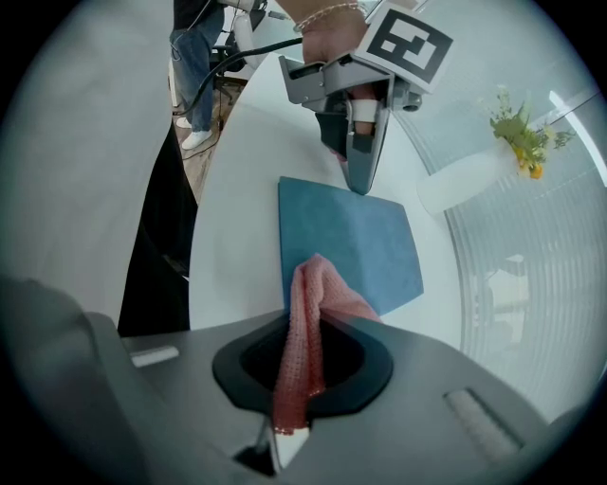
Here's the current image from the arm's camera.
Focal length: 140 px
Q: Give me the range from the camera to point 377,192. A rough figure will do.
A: 22 cm or so.
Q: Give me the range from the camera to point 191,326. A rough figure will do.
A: 8 cm or so.
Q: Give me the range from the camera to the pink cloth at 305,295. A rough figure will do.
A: 11 cm or so.
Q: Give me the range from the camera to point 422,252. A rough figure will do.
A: 24 cm or so.
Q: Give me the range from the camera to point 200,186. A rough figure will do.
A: 92 cm or so.
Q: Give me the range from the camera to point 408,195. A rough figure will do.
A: 27 cm or so.
